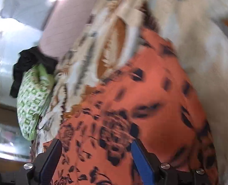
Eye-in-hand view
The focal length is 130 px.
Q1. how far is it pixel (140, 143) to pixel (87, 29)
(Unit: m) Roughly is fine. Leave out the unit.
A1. 0.51

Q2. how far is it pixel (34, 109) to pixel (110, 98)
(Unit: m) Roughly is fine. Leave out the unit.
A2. 0.61

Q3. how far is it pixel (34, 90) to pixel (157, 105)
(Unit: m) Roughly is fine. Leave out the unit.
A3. 0.63

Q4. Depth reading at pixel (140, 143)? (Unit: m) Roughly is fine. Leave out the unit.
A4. 0.10

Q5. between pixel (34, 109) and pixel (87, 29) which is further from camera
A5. pixel (34, 109)

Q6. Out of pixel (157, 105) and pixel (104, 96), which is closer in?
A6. pixel (157, 105)

